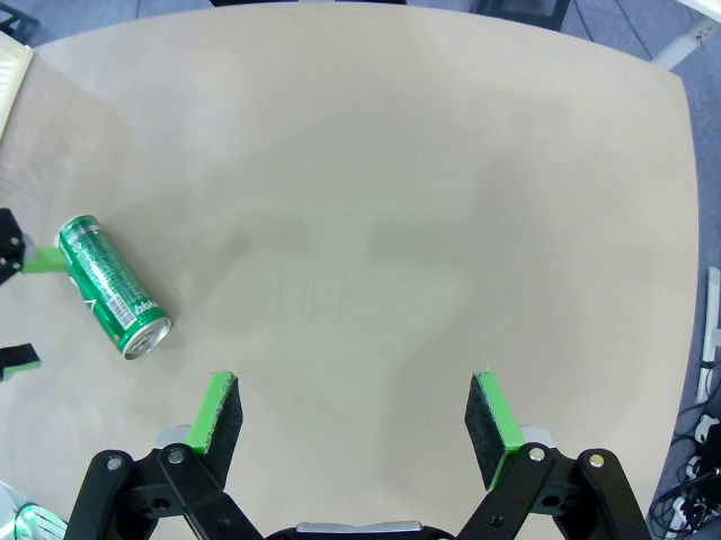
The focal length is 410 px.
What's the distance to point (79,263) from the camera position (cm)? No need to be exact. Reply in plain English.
The image puts point (79,263) at a depth of 29 cm.
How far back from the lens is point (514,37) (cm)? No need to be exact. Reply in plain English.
From where the picture was taken, point (514,37) is about 32 cm away.
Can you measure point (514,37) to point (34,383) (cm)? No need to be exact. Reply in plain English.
Going straight from point (514,37) to point (34,383) covers 62 cm.
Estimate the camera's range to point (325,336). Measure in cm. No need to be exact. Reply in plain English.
The image puts point (325,336) at a depth of 32 cm.
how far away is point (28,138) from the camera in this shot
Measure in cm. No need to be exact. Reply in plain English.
The estimated depth of point (28,138) from the camera is 36 cm.
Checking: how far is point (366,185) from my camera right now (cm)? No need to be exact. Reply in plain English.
Looking through the camera, point (366,185) is about 32 cm away.
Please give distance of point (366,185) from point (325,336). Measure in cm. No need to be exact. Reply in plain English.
A straight line from point (366,185) to point (325,336) would be 13 cm long.
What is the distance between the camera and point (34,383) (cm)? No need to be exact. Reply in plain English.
By my estimate, point (34,383) is 34 cm from the camera.
